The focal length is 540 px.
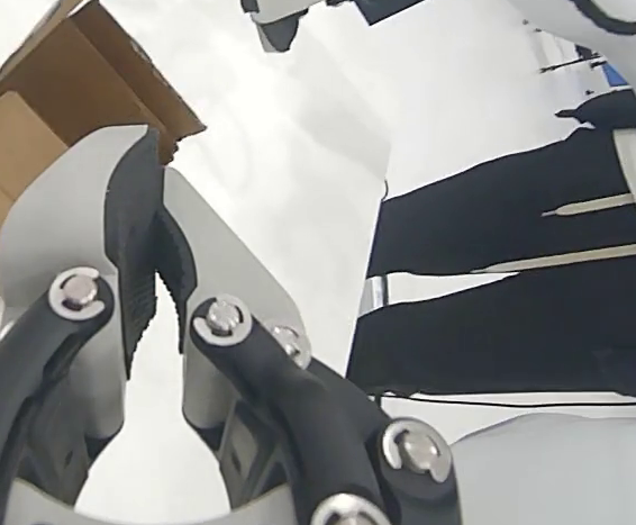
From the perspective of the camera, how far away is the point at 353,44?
614 mm

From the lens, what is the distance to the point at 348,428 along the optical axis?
7.8 centimetres

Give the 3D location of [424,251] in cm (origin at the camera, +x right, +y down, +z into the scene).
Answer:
(16.8, -2.2, 97.6)

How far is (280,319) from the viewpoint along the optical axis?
96mm

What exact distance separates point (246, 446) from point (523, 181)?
865 mm

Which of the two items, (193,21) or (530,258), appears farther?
(530,258)

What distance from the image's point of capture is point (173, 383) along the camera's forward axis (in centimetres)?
31.6

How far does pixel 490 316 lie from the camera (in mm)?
892

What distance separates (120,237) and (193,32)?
34.5 cm

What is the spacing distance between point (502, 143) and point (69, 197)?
4.246 meters

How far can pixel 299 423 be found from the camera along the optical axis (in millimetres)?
76

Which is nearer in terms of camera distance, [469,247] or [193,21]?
[193,21]

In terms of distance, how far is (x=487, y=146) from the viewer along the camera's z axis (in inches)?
147.20

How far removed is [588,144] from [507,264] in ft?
0.653

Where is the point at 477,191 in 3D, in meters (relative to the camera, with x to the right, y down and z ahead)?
(0.237, -0.111, 0.915)

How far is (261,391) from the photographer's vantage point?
80mm

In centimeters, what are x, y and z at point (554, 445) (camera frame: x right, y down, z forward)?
(16.8, 13.2, 47.4)

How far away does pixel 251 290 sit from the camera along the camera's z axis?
0.323 feet

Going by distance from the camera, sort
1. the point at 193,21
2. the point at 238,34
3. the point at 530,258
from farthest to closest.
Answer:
the point at 530,258 → the point at 238,34 → the point at 193,21

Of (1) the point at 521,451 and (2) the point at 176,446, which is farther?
(1) the point at 521,451

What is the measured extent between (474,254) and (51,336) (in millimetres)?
887

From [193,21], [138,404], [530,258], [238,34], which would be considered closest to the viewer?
[138,404]

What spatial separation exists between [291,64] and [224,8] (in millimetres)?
94
